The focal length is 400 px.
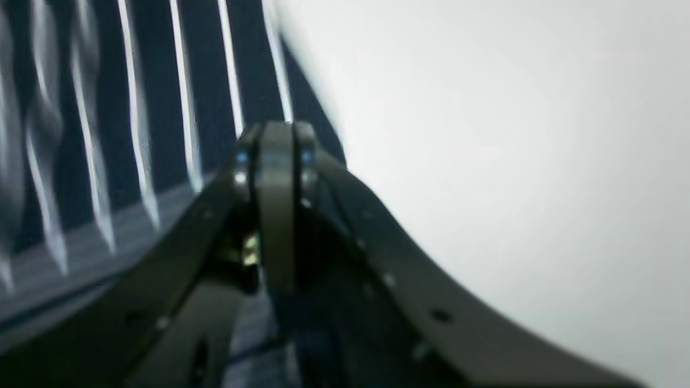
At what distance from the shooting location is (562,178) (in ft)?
0.74

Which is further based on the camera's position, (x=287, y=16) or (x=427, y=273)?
(x=287, y=16)

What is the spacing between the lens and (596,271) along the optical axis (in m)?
0.22

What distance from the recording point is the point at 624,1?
24.2 cm

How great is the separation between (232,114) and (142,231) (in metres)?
0.08

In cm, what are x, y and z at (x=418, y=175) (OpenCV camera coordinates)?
(3.9, -1.0, 22.0)

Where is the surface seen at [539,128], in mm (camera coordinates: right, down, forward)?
(106, -36, 229)

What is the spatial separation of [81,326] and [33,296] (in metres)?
0.20

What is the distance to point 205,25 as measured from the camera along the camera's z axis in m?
0.22

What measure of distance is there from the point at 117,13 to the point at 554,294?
287mm

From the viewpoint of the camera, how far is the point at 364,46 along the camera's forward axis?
0.23 m

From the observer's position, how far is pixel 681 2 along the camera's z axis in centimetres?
24.5

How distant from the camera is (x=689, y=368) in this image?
0.22m

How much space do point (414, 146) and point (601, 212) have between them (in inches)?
4.16

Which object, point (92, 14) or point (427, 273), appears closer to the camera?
point (427, 273)

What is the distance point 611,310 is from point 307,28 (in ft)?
0.72

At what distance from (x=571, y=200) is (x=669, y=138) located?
6.8 cm

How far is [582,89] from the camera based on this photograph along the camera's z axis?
234mm

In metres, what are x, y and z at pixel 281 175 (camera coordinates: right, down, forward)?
(-0.015, -0.004, 0.094)

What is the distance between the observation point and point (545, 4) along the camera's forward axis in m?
0.24

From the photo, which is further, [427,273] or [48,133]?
[48,133]
